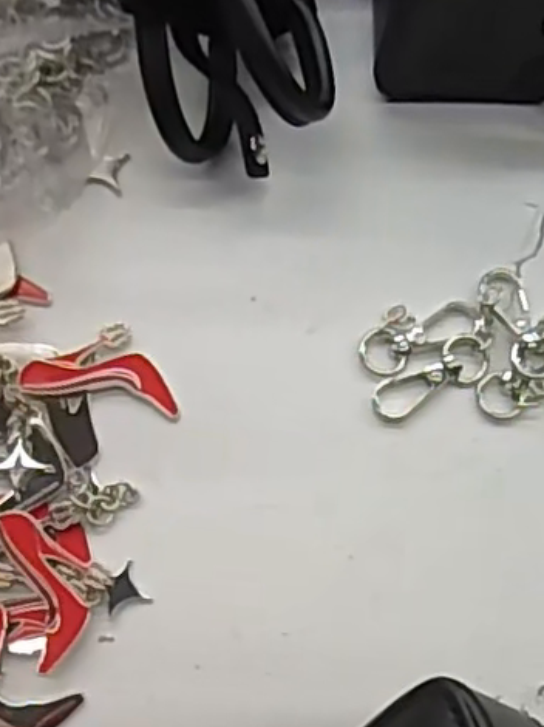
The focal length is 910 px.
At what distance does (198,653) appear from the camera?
0.258 metres

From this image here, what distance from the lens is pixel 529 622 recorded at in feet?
0.865

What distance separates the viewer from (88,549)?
0.266 meters

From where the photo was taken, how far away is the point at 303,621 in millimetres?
261

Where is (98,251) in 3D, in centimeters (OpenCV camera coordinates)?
(-5.5, -3.3, 30.4)

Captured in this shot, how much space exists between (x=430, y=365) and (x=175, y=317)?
0.267 feet

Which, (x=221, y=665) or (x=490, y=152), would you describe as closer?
(x=221, y=665)

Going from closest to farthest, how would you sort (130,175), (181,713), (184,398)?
(181,713), (184,398), (130,175)

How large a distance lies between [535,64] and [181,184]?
0.387 ft

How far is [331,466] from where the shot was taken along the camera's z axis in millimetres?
279

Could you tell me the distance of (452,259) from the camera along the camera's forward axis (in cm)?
30.7

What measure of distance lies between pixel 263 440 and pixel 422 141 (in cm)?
11.6

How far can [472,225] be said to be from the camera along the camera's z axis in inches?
12.28

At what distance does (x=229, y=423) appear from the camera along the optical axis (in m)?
0.285

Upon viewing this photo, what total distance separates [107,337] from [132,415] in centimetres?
2.5

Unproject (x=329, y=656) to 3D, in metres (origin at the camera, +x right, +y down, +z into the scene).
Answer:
(0.017, 0.085, 0.258)

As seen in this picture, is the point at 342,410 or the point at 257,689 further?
the point at 342,410

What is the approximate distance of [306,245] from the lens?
30.8 cm

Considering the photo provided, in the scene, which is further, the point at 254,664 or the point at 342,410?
the point at 342,410

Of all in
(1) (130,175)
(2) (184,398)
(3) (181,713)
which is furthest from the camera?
(1) (130,175)

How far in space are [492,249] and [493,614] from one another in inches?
4.70

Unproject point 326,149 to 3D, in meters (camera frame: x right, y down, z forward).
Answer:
(0.018, -0.068, 0.318)

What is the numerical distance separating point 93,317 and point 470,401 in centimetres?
12.0
